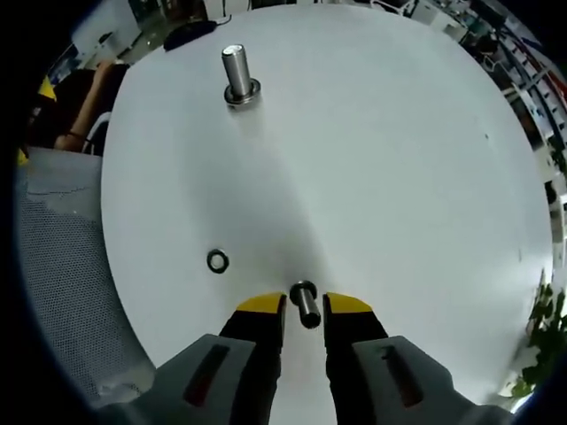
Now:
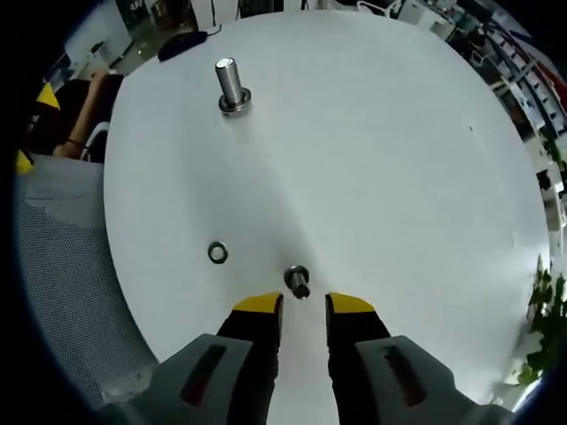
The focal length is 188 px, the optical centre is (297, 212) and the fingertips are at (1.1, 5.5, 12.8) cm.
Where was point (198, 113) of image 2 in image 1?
[204, 105]
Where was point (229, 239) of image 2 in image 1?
[230, 246]
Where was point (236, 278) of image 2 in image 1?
[236, 287]
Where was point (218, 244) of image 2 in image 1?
[218, 251]
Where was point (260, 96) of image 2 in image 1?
[269, 88]
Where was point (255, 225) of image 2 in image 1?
[260, 231]
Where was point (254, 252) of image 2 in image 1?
[257, 261]
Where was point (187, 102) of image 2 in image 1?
[191, 92]
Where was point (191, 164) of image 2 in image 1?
[192, 160]
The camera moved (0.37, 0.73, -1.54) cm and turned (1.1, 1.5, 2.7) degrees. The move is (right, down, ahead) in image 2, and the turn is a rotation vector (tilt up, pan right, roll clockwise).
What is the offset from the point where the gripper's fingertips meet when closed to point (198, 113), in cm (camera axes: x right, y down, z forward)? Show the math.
Same point in image 1: (204, 105)
Lens distortion: too large to triangulate
Depth ≈ 17.2 cm
Right of the camera ≈ -11.3 cm
Down from the camera ≈ -11.3 cm
Offset = (right, down, depth) - fingertips = (-11.3, -11.3, 17.2) - (1.1, 5.5, 12.8) = (-12.4, -16.8, 4.4) cm
If I closed now, would that point be between the fingertips? no
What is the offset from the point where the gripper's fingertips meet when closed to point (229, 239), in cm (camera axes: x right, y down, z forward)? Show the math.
Same point in image 1: (230, 246)
Lens distortion: small
Without the rotation = (230, 246) rotated by (-1.1, -1.5, -2.7) degrees = (226, 253)
Shift in y = 253 - 239 = 14 px
Pixels from centre = 253 - 212 = 41 px
Depth = (focal length · move down - pixels from centre · move ahead) / shift = (188 · 0.73 - 41 · (-1.54)) / 14 = (137.24 - (-63.14)) / 14 = 200.38 / 14 = 14.3 cm
Right of the camera ≈ -5.5 cm
Down from the camera ≈ 2.2 cm
Offset = (right, down, depth) - fingertips = (-5.5, 2.2, 14.3) - (1.1, 5.5, 12.8) = (-6.6, -3.3, 1.5) cm
If I closed now, would that point be between the fingertips? no
